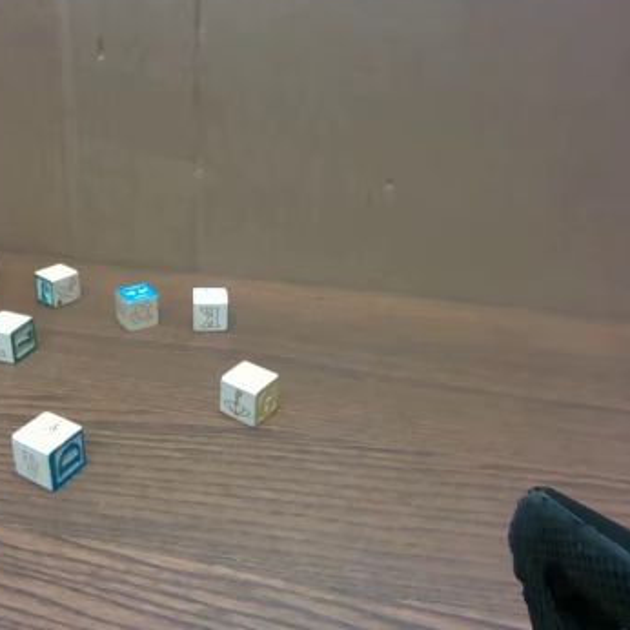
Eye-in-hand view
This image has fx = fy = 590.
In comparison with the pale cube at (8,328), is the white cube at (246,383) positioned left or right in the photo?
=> right
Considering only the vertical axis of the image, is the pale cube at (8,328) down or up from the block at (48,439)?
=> up
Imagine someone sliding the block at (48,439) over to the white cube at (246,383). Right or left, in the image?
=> right
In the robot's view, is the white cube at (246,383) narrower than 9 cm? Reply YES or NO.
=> YES
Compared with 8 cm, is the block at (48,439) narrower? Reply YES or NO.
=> YES
